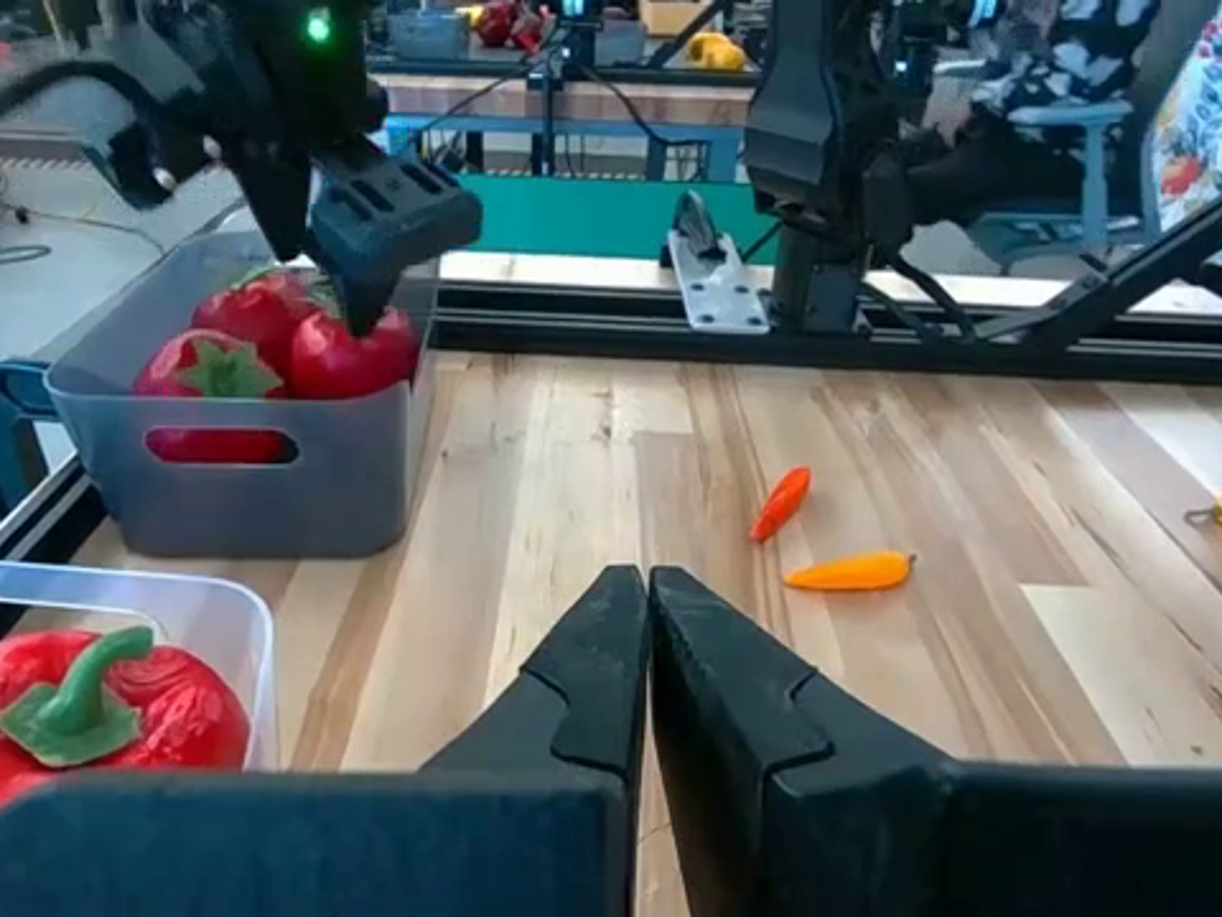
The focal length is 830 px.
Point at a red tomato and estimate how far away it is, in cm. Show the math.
Pixel: (342, 368)
Edges: (289, 359), (416, 350)
Size in the image = √((416 − 289)² + (359 − 350)²) = 127 px
Physical size ≈ 5.9 cm
Distance from the camera = focal length × physical size / size in the image = 830 × 5.9 / 127 = 38.6 cm
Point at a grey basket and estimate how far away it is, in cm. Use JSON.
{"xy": [324, 505], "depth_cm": 33.9}
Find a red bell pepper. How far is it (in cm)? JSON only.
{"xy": [75, 699], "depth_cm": 17.6}
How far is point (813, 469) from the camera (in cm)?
42.6
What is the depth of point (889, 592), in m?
0.348
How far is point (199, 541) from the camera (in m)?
0.346
